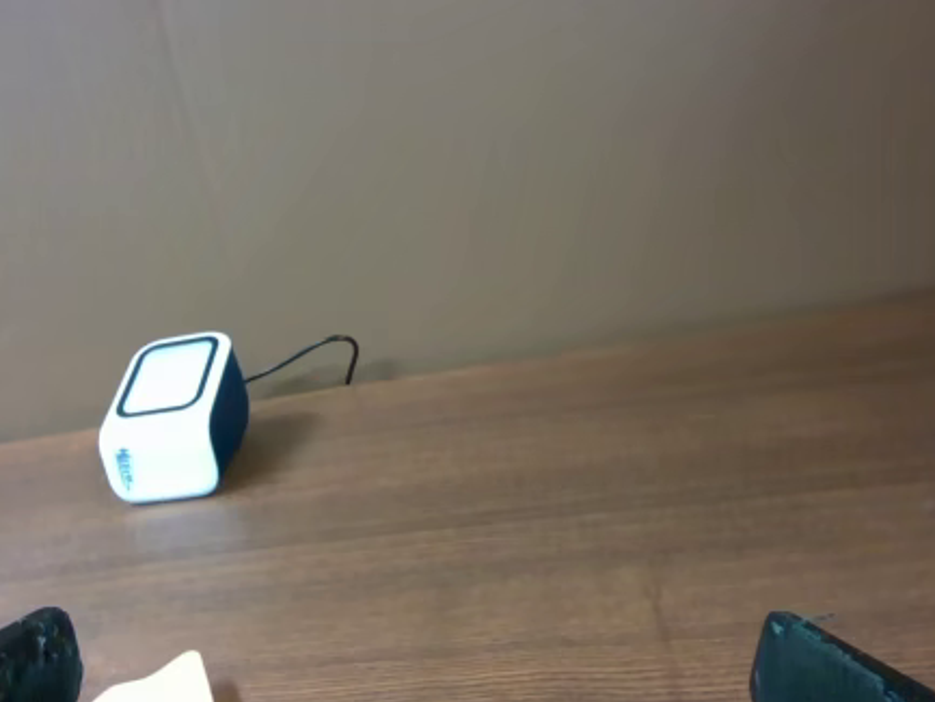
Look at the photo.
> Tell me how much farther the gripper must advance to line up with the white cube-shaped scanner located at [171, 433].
37 cm along the approach axis.
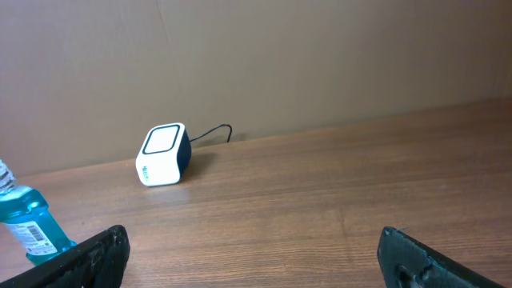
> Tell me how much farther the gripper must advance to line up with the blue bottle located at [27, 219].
17 cm along the approach axis.
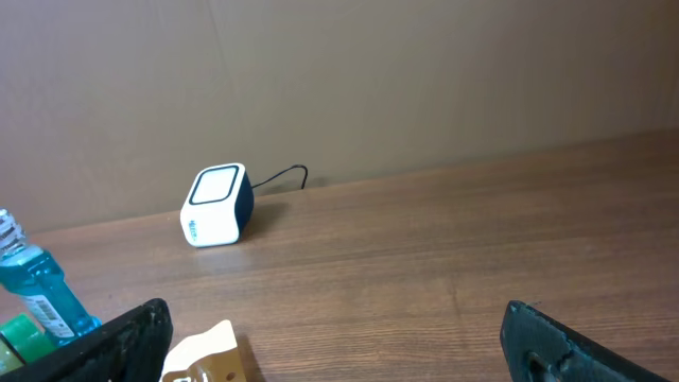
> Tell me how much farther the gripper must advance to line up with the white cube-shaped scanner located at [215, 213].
37 cm along the approach axis.
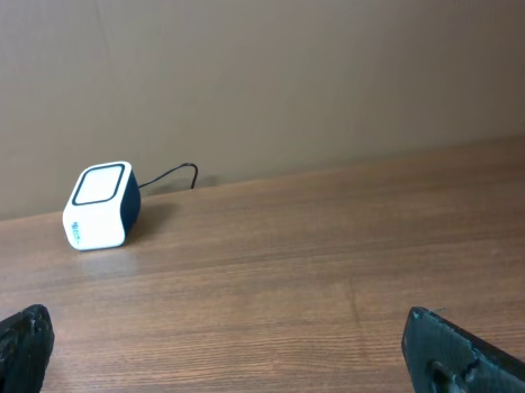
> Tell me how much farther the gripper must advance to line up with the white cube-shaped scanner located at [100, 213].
37 cm along the approach axis.
